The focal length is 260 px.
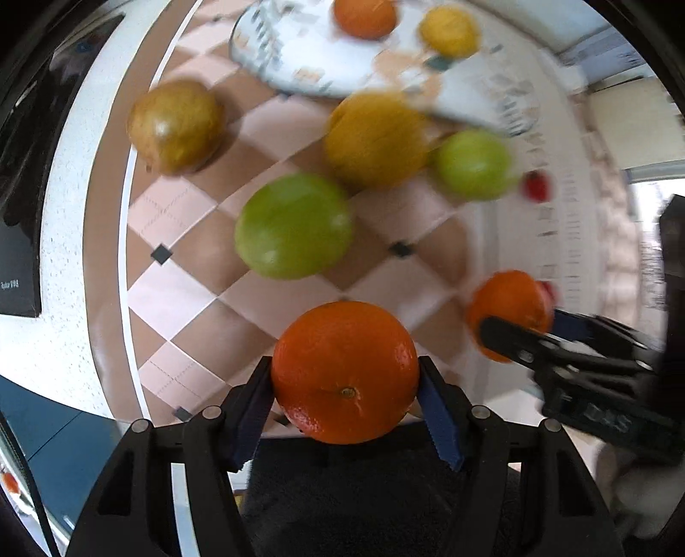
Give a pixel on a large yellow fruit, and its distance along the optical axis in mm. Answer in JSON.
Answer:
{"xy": [377, 139], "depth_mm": 112}

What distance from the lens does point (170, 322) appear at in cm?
15.4

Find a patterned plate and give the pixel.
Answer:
[299, 64]

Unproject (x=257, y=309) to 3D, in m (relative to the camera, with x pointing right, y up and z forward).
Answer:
(-0.057, -0.012, 0.165)

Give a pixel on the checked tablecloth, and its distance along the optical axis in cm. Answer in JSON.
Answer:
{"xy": [180, 214], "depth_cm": 14.7}

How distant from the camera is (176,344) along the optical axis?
15.7 cm

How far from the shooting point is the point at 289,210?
119 millimetres

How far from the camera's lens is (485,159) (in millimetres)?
133

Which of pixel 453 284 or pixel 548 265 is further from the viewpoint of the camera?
pixel 548 265

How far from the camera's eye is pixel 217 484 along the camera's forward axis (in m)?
0.043

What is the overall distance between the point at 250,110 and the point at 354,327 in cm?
16.6

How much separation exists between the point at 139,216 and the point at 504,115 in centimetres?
31.5

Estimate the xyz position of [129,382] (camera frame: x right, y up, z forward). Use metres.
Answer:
(-0.175, -0.074, 0.150)

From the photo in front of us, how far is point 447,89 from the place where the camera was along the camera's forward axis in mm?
161

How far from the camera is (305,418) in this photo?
0.090m

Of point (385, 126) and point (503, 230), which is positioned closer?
point (385, 126)

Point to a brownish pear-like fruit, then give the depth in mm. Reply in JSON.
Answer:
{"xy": [175, 127], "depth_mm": 96}

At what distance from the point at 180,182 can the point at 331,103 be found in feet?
0.392

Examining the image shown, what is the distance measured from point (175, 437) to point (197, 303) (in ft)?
0.372

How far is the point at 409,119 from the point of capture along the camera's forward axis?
0.115m

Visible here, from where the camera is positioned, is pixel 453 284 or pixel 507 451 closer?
pixel 507 451
